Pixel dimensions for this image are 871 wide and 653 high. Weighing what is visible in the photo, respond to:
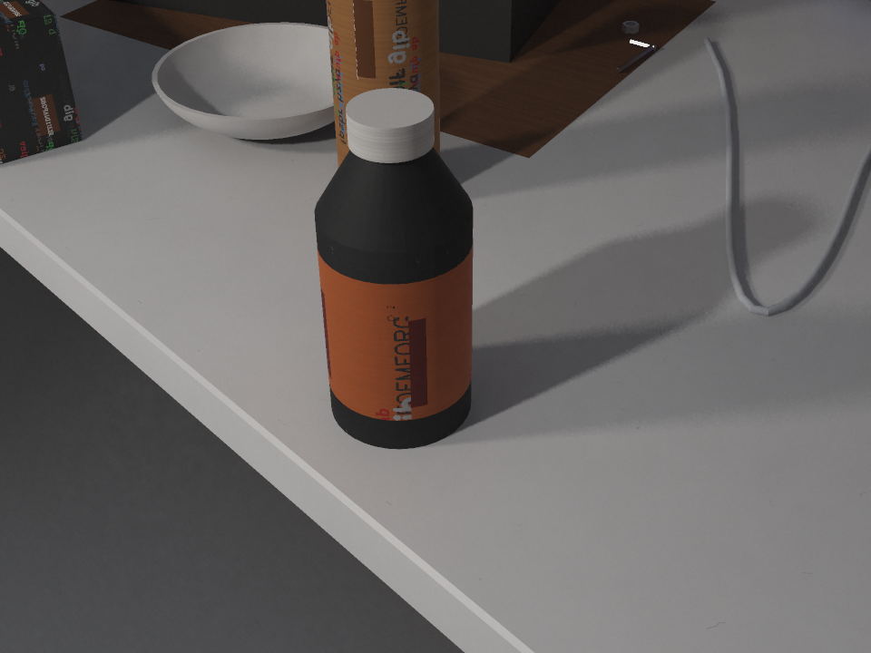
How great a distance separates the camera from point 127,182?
0.617 m

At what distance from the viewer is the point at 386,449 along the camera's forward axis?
451 mm

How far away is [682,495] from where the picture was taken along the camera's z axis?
16.92 inches

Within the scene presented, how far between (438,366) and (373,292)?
4.4 centimetres

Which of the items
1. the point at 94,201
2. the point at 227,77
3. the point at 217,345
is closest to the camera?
the point at 217,345

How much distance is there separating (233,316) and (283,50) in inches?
9.90

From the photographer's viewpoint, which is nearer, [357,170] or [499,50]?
[357,170]

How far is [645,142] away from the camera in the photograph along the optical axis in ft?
2.116

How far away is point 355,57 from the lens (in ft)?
1.779

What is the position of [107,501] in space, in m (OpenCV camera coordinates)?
(-0.413, 0.220, 1.458)

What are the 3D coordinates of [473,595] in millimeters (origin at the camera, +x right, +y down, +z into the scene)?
(13, 91, 394)

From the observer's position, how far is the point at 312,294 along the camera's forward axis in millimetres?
534

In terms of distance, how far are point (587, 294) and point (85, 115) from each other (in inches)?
13.00

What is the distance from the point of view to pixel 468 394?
46.1 centimetres

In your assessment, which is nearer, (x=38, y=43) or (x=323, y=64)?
(x=38, y=43)

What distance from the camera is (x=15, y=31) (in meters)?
0.602

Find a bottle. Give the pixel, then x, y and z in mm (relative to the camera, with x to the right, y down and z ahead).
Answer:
(396, 277), at (-14, -17, 402)

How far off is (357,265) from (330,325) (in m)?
0.038
